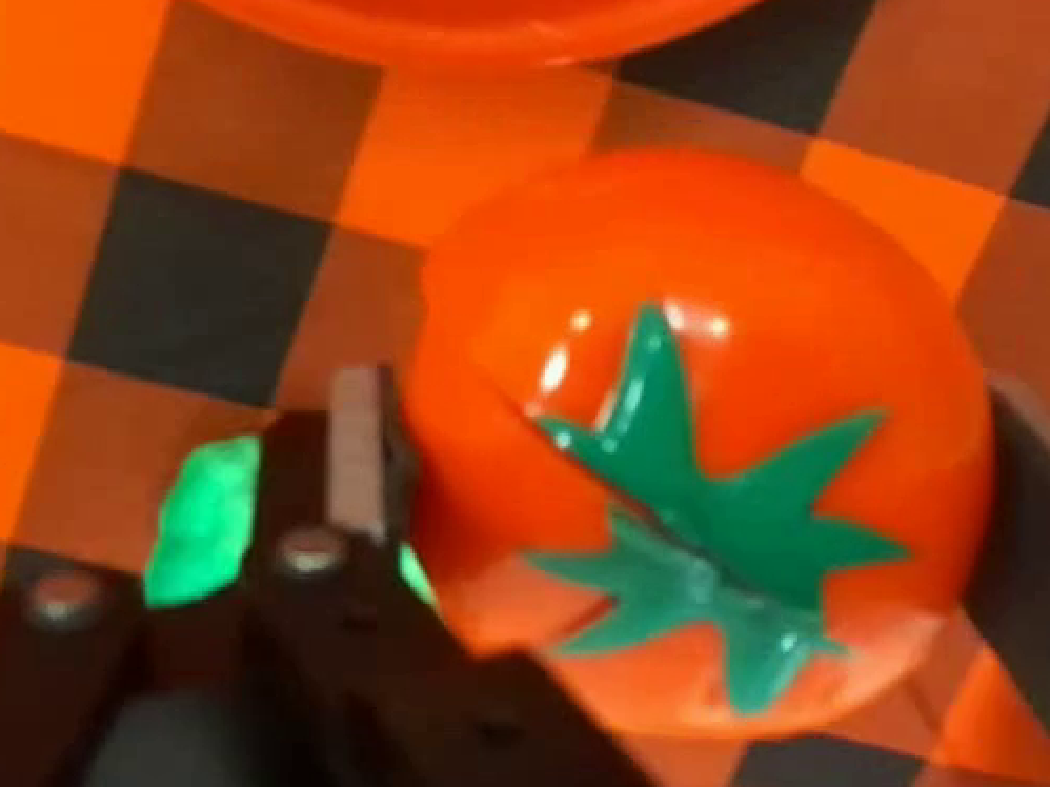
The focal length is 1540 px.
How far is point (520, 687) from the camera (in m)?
0.100
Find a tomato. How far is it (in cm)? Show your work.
Position in the image: (699, 413)
Edges: (696, 154), (696, 733)
Apparent span = 733 − 154 = 579 px
True span ≈ 5.8 cm
Depth = focal length × true span / apparent span = 1540 × 5.8 / 579 = 15.4 cm
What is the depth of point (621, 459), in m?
0.144
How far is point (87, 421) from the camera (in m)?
0.303
